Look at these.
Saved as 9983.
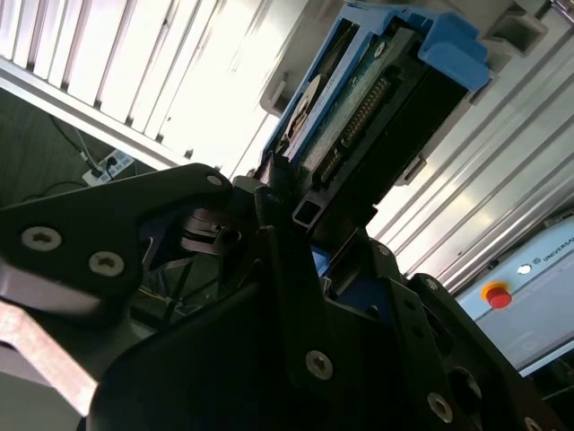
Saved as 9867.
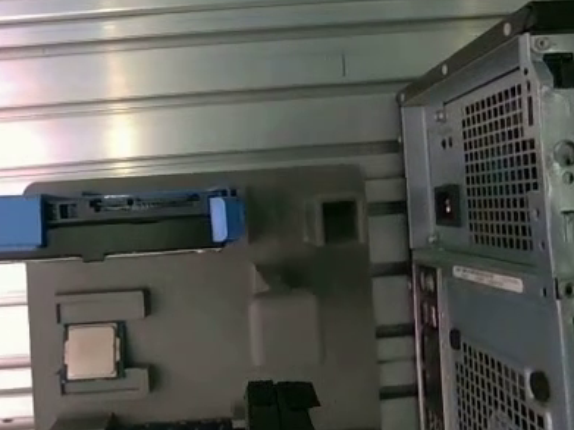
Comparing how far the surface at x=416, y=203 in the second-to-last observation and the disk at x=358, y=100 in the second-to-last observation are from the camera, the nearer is the disk at x=358, y=100 in the second-to-last observation.
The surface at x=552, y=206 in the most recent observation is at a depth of 21.8 cm.
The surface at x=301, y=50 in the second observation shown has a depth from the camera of 38.1 cm.
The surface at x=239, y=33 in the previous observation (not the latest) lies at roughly 37.7 cm from the camera.
